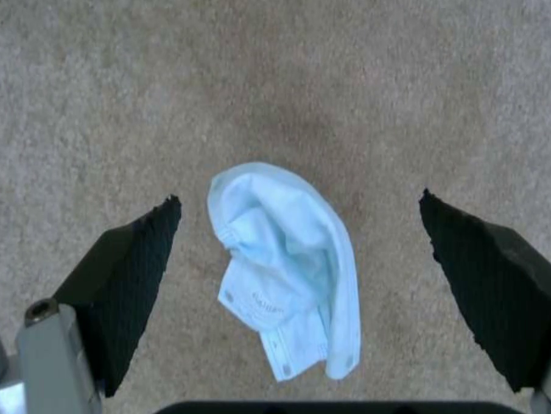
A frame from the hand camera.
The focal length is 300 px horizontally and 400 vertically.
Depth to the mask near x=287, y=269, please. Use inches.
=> It's about 6.8 in away.
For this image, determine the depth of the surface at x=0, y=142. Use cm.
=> 19.4 cm from the camera.
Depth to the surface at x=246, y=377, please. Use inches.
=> I'd estimate 8.5 in.
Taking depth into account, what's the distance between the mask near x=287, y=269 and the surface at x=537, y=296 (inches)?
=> My estimate is 4.6 in.
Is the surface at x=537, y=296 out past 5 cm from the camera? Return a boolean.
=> true
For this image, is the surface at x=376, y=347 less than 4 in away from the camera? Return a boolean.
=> false
